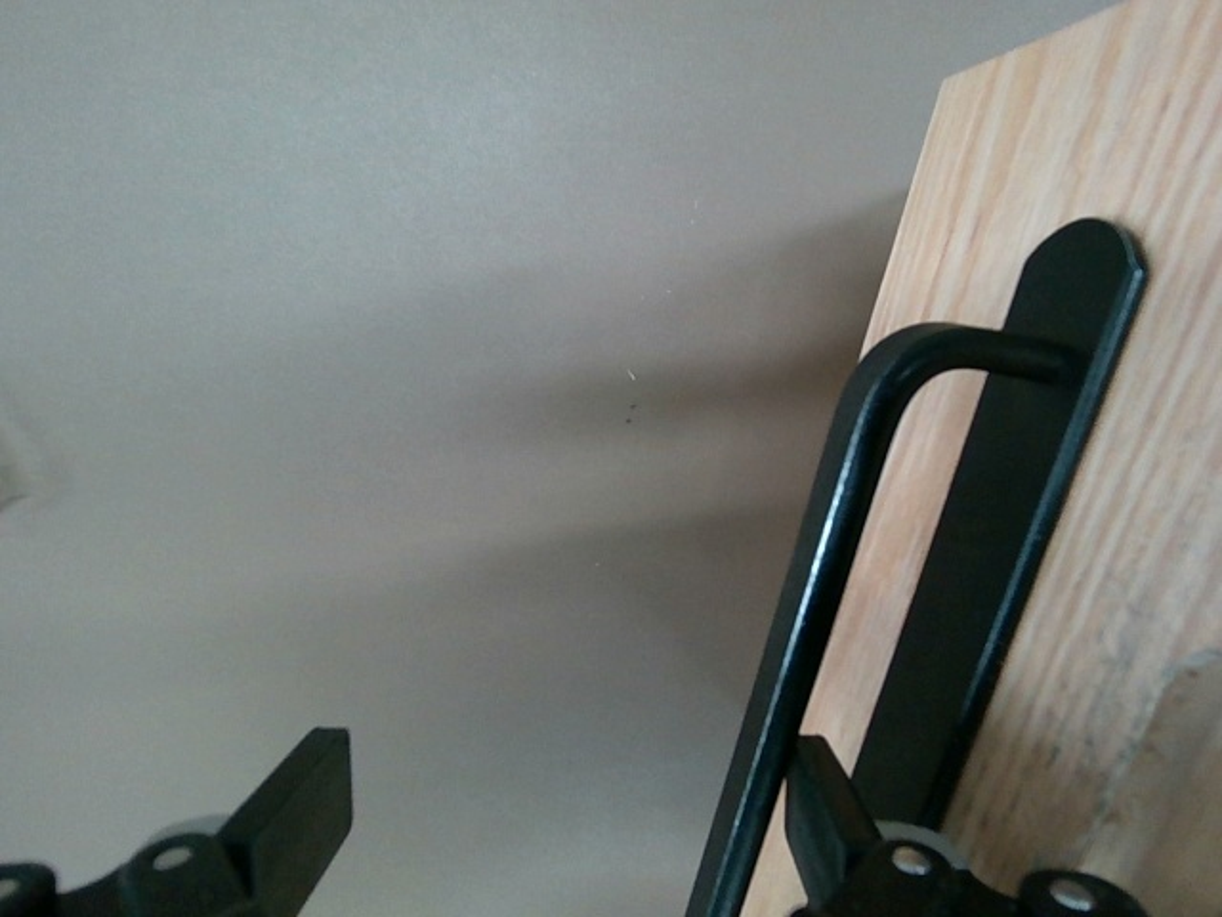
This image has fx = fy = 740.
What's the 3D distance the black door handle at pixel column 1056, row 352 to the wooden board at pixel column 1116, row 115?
4.9 centimeters.
